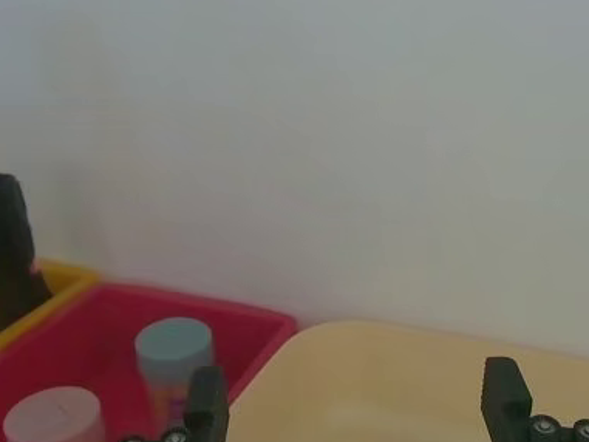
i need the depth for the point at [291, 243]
44.8 cm
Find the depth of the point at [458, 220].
39.4 cm
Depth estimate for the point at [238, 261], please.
47.0 cm
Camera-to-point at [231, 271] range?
47.6 cm
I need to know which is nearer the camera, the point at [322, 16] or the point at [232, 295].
the point at [322, 16]
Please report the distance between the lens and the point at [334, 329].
42.3 cm
